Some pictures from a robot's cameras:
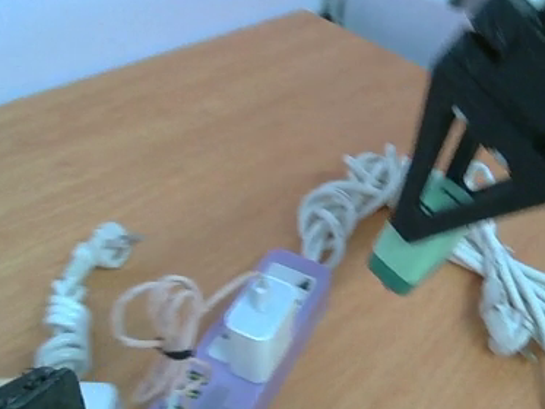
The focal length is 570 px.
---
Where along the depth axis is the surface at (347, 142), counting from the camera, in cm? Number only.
55.3

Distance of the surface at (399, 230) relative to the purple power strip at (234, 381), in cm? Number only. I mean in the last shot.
14.3

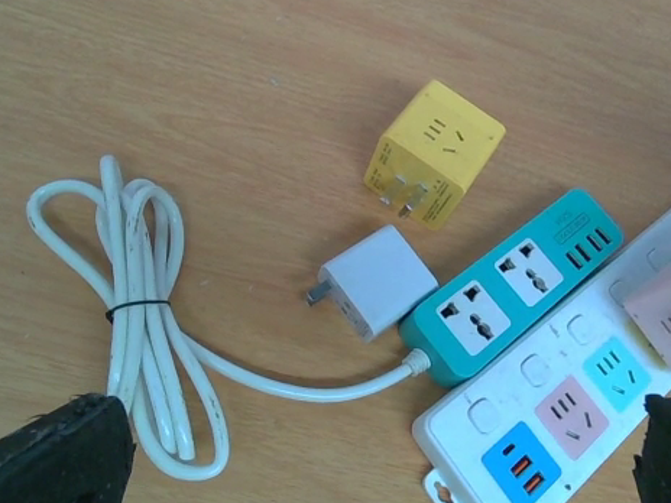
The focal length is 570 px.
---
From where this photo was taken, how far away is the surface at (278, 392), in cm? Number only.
30.2

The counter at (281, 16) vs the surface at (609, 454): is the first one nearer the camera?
no

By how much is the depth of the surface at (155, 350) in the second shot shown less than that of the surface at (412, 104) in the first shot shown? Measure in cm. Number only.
33.2

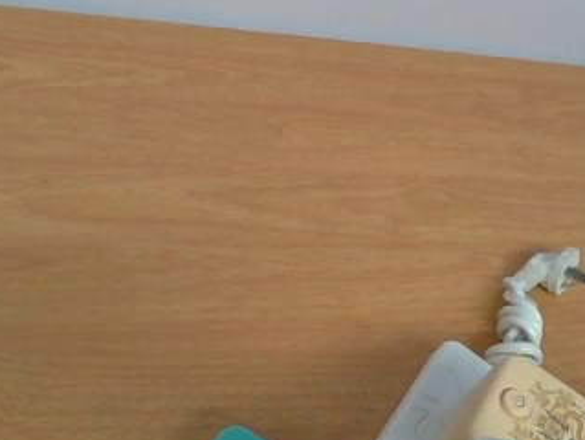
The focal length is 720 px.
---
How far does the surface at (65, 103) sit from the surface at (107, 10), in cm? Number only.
10.8

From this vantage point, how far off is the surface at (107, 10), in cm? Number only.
53.9

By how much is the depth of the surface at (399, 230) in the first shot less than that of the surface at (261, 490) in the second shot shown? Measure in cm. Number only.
5.5

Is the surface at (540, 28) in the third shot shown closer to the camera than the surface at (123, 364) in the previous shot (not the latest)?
no

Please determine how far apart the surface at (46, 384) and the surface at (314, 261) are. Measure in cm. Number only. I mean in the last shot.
17.3

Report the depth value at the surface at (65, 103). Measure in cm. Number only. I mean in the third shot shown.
46.9

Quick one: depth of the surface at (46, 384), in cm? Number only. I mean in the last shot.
34.8

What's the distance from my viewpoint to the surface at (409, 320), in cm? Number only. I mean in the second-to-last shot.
31.7

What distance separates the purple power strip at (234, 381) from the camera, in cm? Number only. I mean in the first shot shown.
32.4

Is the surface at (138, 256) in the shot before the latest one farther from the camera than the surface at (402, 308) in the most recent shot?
no

